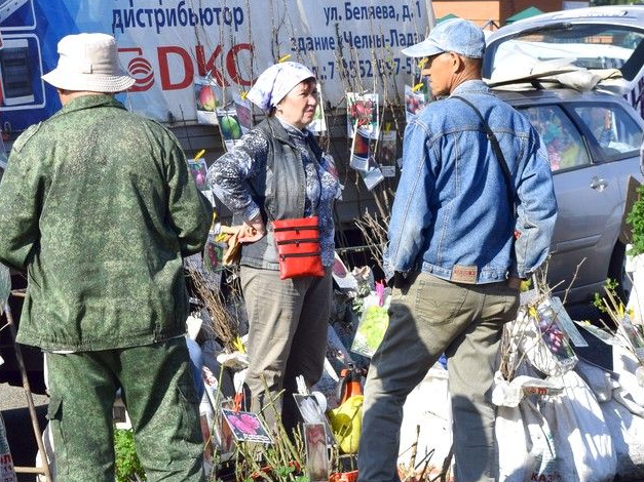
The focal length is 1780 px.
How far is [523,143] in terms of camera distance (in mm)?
6982

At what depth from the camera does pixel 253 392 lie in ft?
25.5

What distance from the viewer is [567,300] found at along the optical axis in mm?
12878

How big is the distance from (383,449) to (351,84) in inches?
182

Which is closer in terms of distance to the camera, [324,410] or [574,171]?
[324,410]

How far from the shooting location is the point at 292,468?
297 inches

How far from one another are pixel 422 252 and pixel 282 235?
2.81ft

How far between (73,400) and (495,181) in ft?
6.17

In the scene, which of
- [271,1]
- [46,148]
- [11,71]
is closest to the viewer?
[46,148]

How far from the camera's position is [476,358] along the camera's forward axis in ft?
23.0

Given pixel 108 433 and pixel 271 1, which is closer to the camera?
pixel 108 433

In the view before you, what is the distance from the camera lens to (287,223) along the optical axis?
7638 mm

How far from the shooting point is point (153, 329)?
20.0 feet

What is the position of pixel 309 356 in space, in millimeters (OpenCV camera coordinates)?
(-55, 515, 7941)

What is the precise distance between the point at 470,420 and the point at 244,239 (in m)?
1.32

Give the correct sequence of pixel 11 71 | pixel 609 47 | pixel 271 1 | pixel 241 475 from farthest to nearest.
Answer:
pixel 609 47 > pixel 271 1 > pixel 11 71 > pixel 241 475

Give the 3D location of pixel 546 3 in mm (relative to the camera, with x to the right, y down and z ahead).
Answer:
(7417, -7830, 58942)

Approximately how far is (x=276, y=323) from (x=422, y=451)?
86 centimetres

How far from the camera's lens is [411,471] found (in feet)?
25.2

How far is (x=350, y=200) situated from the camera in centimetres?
1107

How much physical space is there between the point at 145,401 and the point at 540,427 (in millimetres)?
2350

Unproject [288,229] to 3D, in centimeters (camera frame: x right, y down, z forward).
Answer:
(-14, -5, 762)

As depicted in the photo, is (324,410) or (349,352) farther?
(349,352)
